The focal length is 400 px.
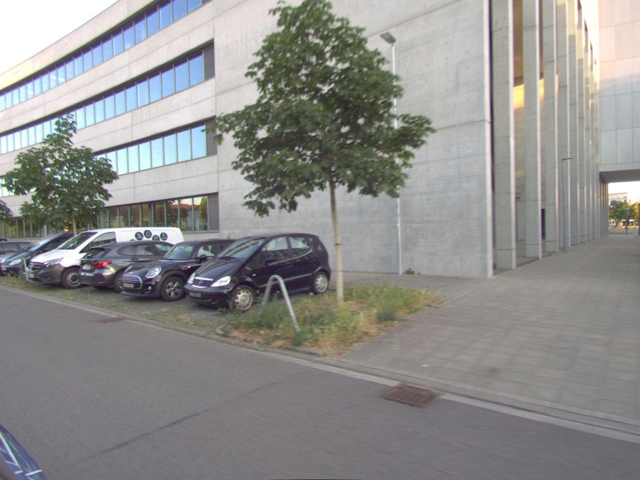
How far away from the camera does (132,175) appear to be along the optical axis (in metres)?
22.6

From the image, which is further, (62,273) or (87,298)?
(62,273)

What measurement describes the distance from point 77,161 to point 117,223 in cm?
1319

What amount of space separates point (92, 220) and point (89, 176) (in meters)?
1.92

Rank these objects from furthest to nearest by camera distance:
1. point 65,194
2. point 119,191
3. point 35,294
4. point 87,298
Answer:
point 119,191
point 65,194
point 35,294
point 87,298

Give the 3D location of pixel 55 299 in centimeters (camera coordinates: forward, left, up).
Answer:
(1070, 770, -158)

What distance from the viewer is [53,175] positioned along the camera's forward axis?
14712 mm

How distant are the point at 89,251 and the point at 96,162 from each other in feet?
16.7

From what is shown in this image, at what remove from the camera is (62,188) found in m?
14.6

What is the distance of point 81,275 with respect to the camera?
11167mm

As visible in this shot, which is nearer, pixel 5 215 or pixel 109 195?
pixel 109 195

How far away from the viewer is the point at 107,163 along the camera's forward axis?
631 inches

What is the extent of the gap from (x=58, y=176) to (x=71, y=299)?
642 cm

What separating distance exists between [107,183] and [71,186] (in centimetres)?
123

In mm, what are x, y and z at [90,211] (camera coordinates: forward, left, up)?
(14996, 9400, 1061)

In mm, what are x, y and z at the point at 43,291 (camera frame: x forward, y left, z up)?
(12107, 9074, -1575)

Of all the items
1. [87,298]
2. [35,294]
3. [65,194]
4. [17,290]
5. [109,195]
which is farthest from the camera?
[109,195]

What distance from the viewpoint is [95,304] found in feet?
31.4

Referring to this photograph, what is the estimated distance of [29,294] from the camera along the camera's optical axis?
11.8 meters

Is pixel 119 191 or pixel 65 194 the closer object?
pixel 65 194

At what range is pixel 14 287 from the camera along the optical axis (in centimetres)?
1308

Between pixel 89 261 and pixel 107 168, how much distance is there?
653 centimetres

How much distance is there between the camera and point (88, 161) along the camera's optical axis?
16.5m
